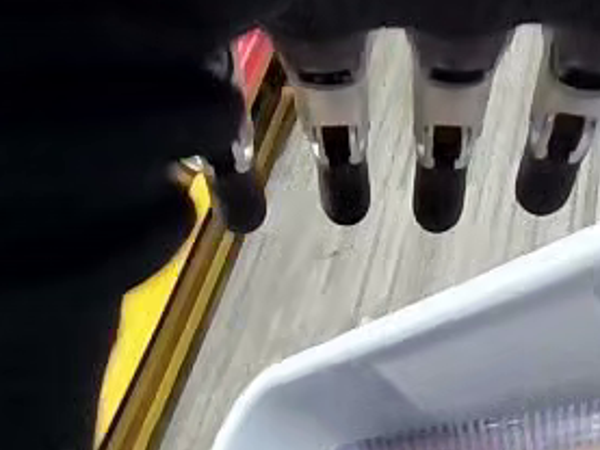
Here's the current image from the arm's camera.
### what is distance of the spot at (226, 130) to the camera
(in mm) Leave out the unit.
75

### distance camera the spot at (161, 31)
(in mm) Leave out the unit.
61

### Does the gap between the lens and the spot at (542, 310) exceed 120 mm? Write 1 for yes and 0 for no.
1

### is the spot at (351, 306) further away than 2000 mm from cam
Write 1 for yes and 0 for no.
0

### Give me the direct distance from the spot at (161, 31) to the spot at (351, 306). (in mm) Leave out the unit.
1334

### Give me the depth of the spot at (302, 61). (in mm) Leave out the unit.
117

